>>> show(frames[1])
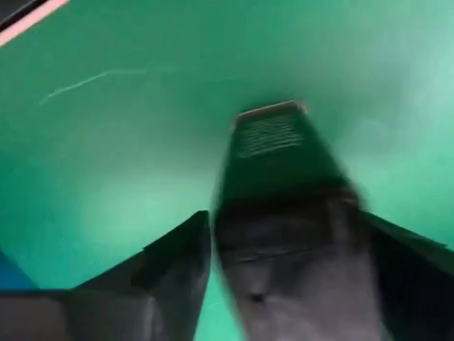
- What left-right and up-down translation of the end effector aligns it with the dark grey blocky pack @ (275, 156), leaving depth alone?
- Left: 0.5 centimetres, up: 3.2 centimetres.
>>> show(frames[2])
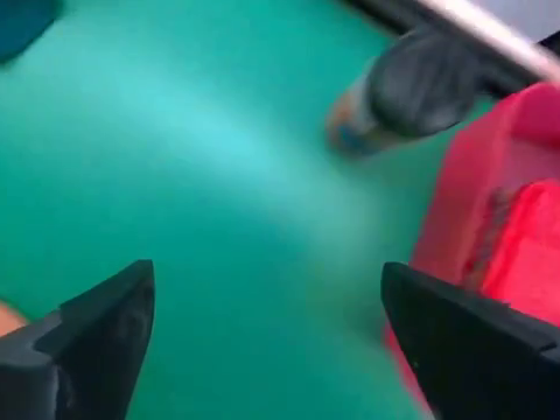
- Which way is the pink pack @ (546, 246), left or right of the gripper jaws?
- Right.
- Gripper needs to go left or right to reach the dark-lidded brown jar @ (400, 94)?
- Right.
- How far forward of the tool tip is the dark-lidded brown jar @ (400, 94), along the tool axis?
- 7.9 centimetres.
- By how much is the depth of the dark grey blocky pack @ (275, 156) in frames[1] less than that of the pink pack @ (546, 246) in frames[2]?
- 10.6 centimetres.
